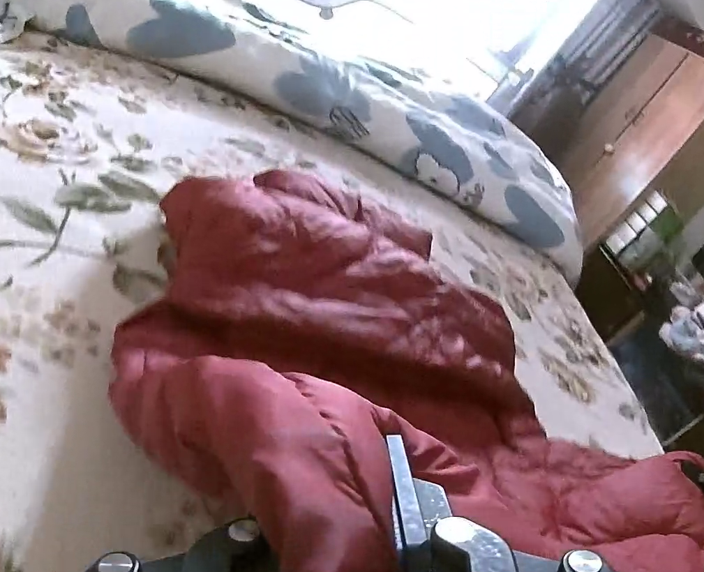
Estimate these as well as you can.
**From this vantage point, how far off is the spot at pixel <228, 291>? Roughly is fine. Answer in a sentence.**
The z-distance from the camera to the spot at pixel <228, 291> is 329 mm.

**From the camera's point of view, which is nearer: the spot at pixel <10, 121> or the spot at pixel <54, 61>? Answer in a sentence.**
Of the spot at pixel <10, 121> and the spot at pixel <54, 61>, the camera is closer to the spot at pixel <10, 121>.

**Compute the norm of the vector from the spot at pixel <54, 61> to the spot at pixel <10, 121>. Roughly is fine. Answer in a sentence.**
Taking depth into account, the spot at pixel <54, 61> and the spot at pixel <10, 121> are 274 mm apart.

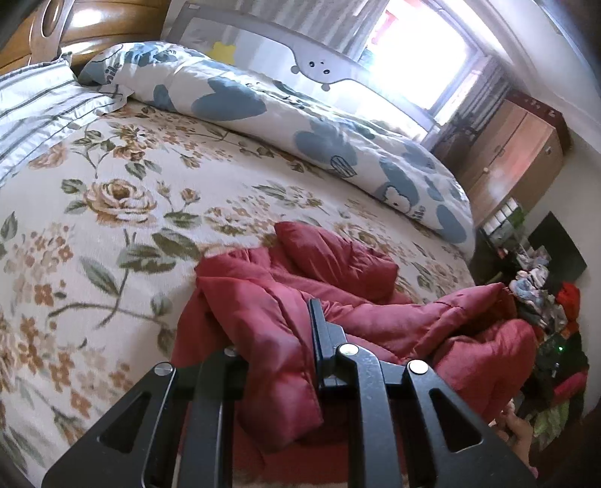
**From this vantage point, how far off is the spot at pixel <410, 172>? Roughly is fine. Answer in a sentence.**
The z-distance from the camera to the spot at pixel <410, 172> is 845 mm.

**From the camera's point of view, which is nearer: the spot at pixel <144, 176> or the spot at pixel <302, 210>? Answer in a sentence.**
Of the spot at pixel <144, 176> and the spot at pixel <302, 210>, the camera is closer to the spot at pixel <144, 176>.

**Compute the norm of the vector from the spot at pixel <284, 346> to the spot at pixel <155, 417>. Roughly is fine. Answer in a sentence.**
Taking depth into account, the spot at pixel <284, 346> and the spot at pixel <155, 417> are 54 mm apart.

